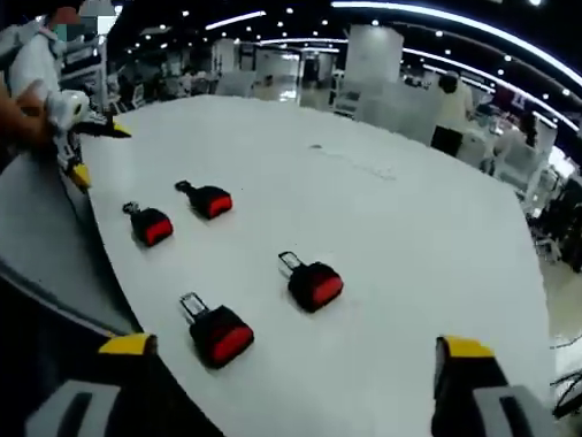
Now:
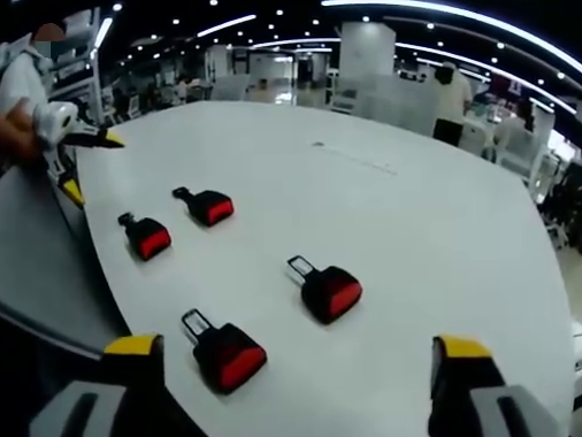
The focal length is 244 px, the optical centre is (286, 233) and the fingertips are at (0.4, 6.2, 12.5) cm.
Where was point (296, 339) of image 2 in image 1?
[283, 326]
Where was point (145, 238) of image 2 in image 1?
[149, 226]
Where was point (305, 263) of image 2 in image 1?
[294, 258]
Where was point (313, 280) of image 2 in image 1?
[300, 272]
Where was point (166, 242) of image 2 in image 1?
[168, 231]
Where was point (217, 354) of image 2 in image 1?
[211, 333]
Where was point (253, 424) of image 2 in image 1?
[241, 400]
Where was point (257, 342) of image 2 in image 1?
[246, 323]
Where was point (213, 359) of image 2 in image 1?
[207, 337]
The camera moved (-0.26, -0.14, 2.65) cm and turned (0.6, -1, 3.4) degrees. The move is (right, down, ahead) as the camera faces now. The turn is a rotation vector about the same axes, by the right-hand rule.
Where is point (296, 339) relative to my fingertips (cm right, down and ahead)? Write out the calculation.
Match in image 1: (283, 326)
Lens distortion: too large to triangulate
Estimated depth ≈ 21.2 cm
Right of the camera ≈ 0.9 cm
Down from the camera ≈ 9.9 cm
Offset = (right, down, depth) - fingertips = (0.9, 9.9, 21.2) - (0.4, 6.2, 12.5) = (0.5, 3.7, 8.7) cm
Between the fingers? no
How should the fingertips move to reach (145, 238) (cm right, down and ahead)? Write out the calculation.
Match in image 1: (149, 226)
Lens distortion: too large to triangulate
Estimated depth ≈ 27.7 cm
Right of the camera ≈ -18.1 cm
Down from the camera ≈ 0.7 cm
Offset = (right, down, depth) - fingertips = (-18.1, 0.7, 27.7) - (0.4, 6.2, 12.5) = (-18.5, -5.5, 15.2) cm
Between the fingers? no
